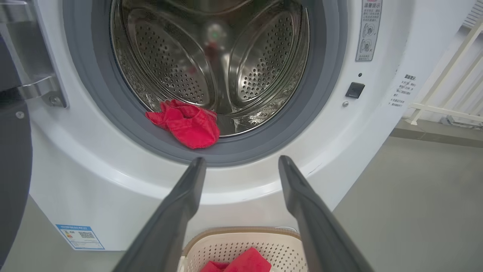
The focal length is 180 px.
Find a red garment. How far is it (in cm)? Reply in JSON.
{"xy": [185, 119], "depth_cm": 33.6}
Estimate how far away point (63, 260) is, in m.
0.415
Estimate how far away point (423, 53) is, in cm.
22.9
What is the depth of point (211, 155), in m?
0.319
